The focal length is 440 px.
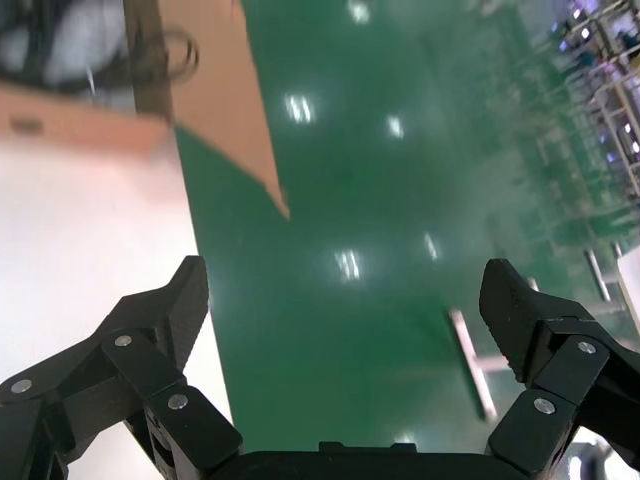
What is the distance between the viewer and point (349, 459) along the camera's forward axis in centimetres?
6.8

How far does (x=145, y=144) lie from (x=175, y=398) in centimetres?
30.1

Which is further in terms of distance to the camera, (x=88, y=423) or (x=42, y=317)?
(x=42, y=317)

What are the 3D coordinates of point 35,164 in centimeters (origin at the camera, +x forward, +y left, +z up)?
(29.7, 19.5, 5.2)

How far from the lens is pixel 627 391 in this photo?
95mm

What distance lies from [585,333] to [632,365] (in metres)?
0.013

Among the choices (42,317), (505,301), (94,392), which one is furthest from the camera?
(42,317)

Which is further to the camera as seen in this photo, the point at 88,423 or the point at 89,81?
the point at 89,81

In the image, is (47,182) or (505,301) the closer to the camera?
(505,301)

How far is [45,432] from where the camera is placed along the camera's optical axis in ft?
0.267

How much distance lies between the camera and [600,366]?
0.093 m

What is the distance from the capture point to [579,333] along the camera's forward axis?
4.23 inches

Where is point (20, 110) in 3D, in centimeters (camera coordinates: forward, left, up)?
(27.8, 19.2, 8.3)

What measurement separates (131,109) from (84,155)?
0.180ft

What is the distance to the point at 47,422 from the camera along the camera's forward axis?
83mm

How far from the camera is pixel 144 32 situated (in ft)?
1.230

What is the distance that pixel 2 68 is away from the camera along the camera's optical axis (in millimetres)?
297

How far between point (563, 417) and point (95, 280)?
0.983 ft

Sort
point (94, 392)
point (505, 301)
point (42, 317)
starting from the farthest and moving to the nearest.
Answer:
point (42, 317)
point (505, 301)
point (94, 392)

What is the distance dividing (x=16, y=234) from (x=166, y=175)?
0.115m

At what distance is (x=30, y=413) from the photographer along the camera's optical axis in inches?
3.12

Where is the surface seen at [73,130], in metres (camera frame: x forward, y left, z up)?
(0.304, 0.173, 0.077)

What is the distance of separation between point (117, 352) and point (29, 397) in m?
0.017
